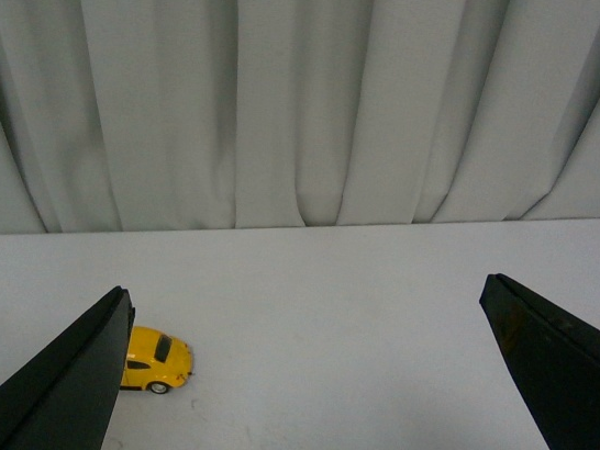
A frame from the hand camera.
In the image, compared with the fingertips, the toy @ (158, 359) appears lower.
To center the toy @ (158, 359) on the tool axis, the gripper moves 0.081 m to the left and 0.212 m down.
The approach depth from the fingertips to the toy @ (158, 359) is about 0.151 m.
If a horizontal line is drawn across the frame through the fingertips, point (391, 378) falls below it.
